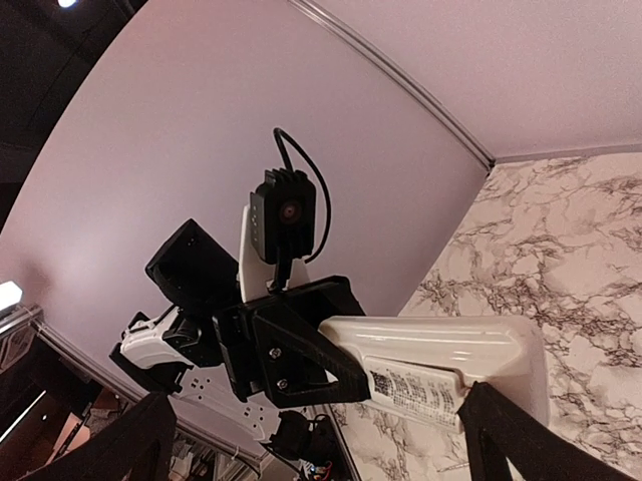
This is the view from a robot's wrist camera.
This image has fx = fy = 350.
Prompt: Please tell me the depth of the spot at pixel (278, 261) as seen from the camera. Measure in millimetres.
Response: approximately 210 mm

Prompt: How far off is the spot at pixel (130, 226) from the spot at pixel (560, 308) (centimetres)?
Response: approximately 83 cm

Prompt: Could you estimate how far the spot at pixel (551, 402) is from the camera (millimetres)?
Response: approximately 316 mm

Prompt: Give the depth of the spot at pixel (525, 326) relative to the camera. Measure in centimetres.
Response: approximately 9 cm

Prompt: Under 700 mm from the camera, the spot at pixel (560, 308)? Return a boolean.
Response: true

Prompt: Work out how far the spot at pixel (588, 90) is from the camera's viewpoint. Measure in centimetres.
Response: approximately 40 cm

